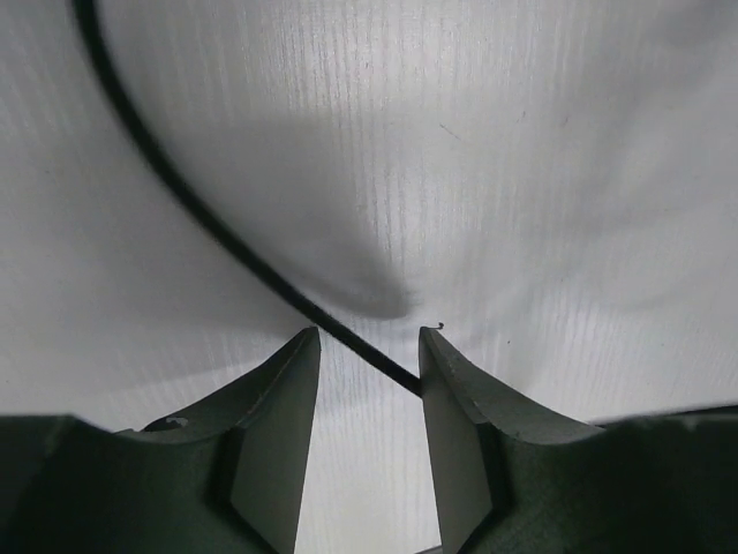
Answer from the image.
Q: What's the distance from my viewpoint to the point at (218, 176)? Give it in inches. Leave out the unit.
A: 4.6
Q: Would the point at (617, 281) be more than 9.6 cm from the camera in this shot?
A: Yes.
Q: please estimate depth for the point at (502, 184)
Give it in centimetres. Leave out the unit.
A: 13.9
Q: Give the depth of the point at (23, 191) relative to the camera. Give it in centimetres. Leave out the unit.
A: 10.8
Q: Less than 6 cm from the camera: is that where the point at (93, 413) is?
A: No.
